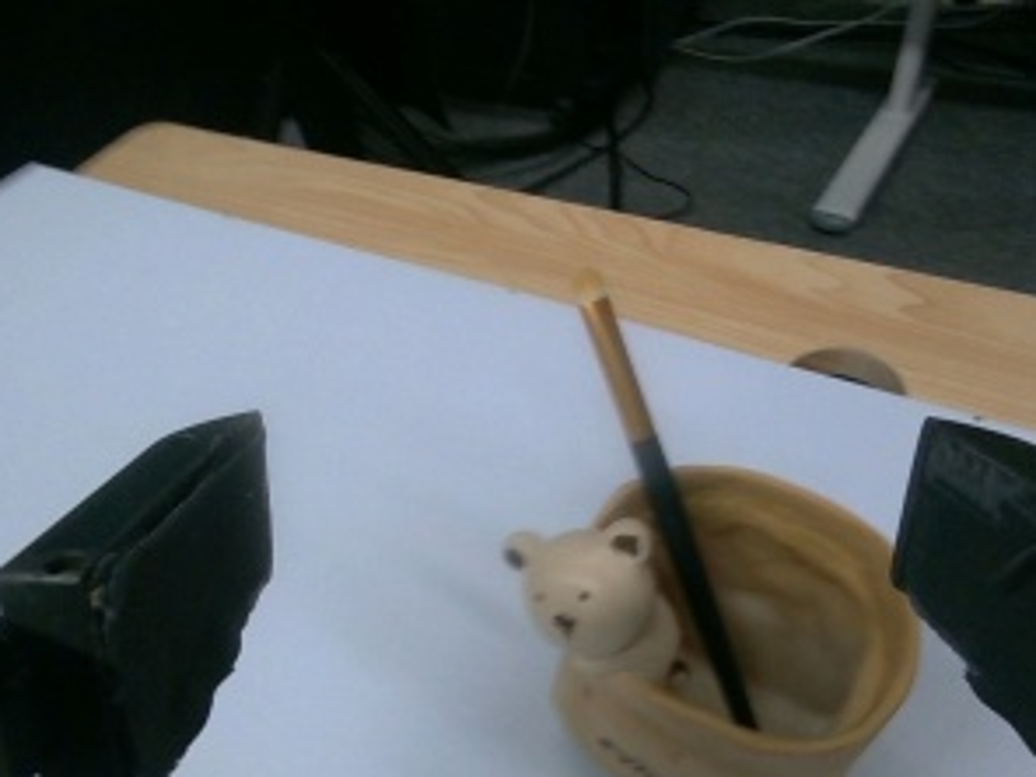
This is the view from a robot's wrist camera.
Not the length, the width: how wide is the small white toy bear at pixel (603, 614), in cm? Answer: My estimate is 2.6 centimeters.
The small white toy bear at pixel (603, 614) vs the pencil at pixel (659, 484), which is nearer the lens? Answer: That's the small white toy bear.
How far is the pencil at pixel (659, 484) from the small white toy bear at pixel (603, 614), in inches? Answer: My estimate is 1.9 inches.
